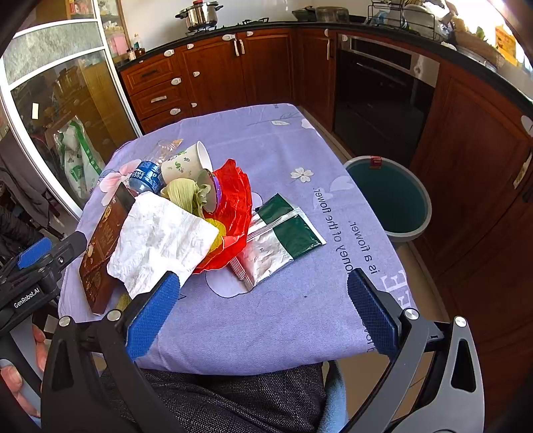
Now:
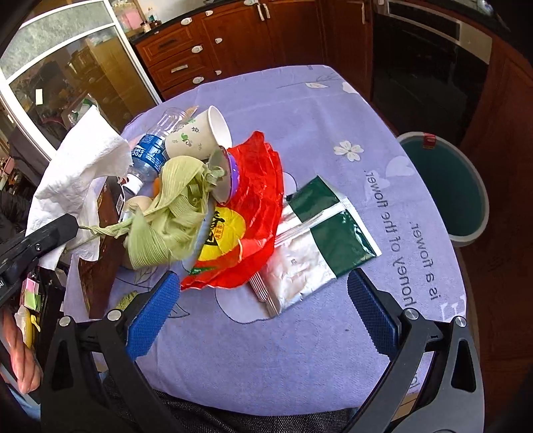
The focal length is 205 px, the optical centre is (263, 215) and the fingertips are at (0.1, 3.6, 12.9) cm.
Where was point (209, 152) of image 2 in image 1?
[197, 177]
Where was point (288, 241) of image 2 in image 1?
[257, 237]
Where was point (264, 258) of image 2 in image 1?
[240, 248]
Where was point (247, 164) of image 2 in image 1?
[224, 184]
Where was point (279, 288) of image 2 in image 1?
[253, 268]
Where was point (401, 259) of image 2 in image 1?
[342, 246]
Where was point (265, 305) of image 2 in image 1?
[243, 282]
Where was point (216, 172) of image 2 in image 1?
[204, 190]
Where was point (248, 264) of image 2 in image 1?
[229, 252]
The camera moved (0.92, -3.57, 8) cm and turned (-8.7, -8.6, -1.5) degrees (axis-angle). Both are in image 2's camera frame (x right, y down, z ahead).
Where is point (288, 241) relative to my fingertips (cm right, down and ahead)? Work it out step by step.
Same point in image 1: (257, 237)
Lens distortion: small
Without the rotation = (257, 237) rotated by (8.7, 8.6, 1.5) degrees = (288, 206)
Disparity in y = 206 - 241 = -35 px
Pixels from centre = 206 - 215 = -9 px
Depth = (focal length * move down - pixels from centre * move ahead) / disparity = (205 * (-3.57) - (-9) * 8) / (-35) = (-731.85 - (-72)) / (-35) = -659.85 / (-35) = 18.9 cm
Right of the camera = (x - centre x) * depth / focal length = (288 - 263) * 18.9 / 205 = 2.3 cm
Down from the camera = (y - centre y) * depth / focal length = (241 - 215) * 18.9 / 205 = 2.4 cm
From the fingertips = (right, down, depth) - fingertips = (2.3, 2.4, 18.9) - (0.1, 3.6, 12.9) = (2.2, -1.2, 6.0) cm
Would the fingertips close on that exact spot? no
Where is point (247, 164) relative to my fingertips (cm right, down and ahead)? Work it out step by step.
Same point in image 1: (224, 184)
Lens distortion: too large to triangulate
Depth by eye ~ 22.9 cm
Right of the camera ~ -1.9 cm
Down from the camera ~ -5.8 cm
From the fingertips = (right, down, depth) - fingertips = (-1.9, -5.8, 22.9) - (0.1, 3.6, 12.9) = (-2.0, -9.4, 10.0) cm
Would the fingertips close on that exact spot? no
